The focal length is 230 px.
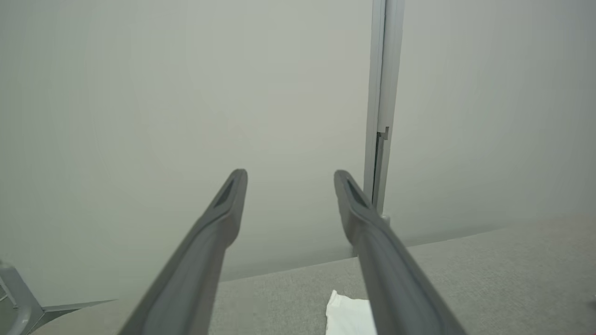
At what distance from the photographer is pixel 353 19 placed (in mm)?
470

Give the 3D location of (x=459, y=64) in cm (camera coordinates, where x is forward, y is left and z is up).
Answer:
(53.3, -38.4, 23.3)

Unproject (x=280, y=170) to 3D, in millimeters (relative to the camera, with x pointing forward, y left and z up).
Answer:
(558, 46, -22)

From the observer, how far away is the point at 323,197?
23.75 inches

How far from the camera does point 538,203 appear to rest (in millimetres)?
733

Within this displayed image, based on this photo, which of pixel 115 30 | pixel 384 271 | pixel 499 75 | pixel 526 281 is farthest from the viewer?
pixel 499 75

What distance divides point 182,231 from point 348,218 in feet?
1.98

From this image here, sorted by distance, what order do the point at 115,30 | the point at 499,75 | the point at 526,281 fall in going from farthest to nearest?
the point at 499,75 → the point at 115,30 → the point at 526,281

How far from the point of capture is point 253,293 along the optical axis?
0.31m

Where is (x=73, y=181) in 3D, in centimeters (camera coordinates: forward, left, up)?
(48.8, 50.6, -4.5)

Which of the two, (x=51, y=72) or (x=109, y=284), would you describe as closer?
(x=51, y=72)

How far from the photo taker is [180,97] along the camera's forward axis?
1.535ft

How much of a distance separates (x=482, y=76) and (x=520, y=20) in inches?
6.14

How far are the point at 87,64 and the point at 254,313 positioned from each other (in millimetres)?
536

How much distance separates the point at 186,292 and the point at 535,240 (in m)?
0.54

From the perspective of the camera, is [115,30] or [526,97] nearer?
[115,30]

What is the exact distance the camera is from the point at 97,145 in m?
0.47

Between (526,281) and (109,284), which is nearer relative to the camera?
(526,281)

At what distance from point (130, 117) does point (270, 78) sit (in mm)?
304

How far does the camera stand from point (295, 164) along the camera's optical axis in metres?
0.56

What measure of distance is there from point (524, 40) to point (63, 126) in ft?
3.54

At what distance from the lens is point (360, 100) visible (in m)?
0.53

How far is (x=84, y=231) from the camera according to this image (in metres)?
0.53
